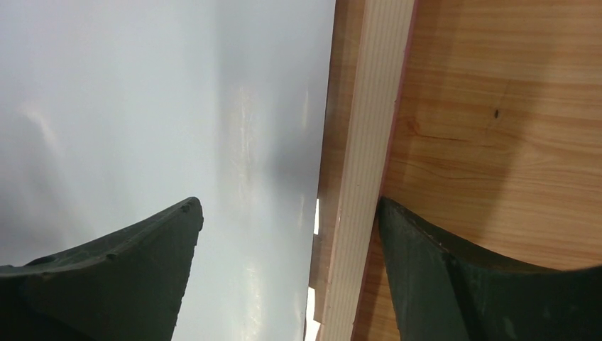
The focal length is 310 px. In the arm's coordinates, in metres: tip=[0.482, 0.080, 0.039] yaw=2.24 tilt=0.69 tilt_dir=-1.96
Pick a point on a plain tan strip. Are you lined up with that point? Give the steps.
Plain tan strip: at (387, 17)
Going straight down, the gripper lands at: (302, 191)
Gap right in the image ≈ 0.042 m
Gap up in the image ≈ 0.083 m
Image right, in the arm's axes = (cos(yaw), sin(yaw)) = (cos(2.24), sin(2.24)) = (-0.620, 0.784)
Image up, in the arm's axes = (-sin(yaw), cos(yaw)) = (-0.784, -0.620)
Move = gap right × image right + gap up × image up = 0.042 × (-0.620, 0.784) + 0.083 × (-0.784, -0.620) = (-0.091, -0.019) m
New position = tip + move = (0.482, 0.080) + (-0.091, -0.019) = (0.391, 0.061) m
Distance to move = √((-0.091)² + (-0.019)²) = 0.093 m
Lined up (within 0.02 m)? 0.093 ≥ 0.02, so no
